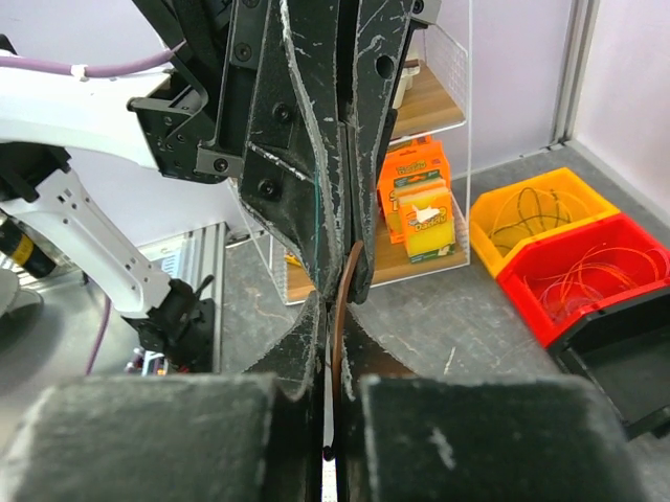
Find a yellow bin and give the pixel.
523,225
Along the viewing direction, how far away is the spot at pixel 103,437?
3.1 centimeters
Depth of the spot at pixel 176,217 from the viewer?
84.6 centimeters
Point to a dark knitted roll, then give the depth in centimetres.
I don't see a dark knitted roll.
